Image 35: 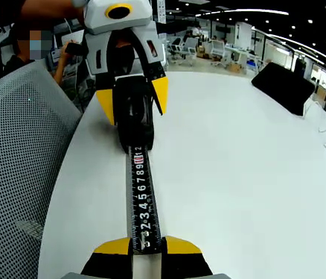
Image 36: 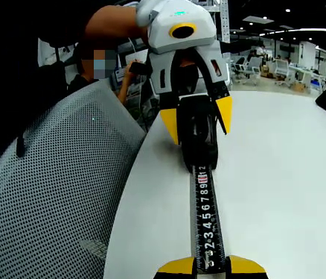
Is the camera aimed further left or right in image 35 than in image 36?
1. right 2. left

1. right

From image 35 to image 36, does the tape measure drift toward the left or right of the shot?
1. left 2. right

2. right

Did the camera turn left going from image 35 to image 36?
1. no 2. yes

2. yes

